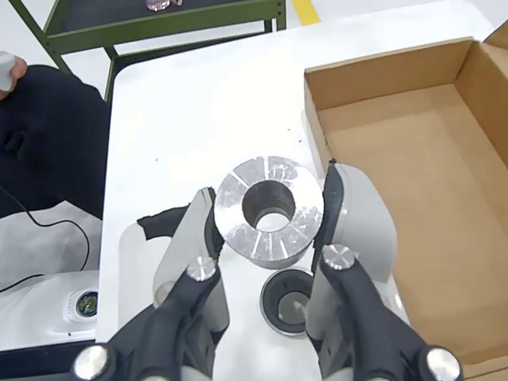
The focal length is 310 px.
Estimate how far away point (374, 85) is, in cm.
38.3
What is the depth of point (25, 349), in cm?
50.4
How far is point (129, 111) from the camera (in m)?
0.435
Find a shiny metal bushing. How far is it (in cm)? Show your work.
Pixel: (281, 177)
Edge pixels: (239, 254), (298, 163)
Span in the image = √((298 - 239)² + (254 - 163)²) = 108 px
Physical span ≈ 3.9 cm
Depth = focal length × physical span / span in the image = 310 × 3.9 / 108 = 11.2 cm
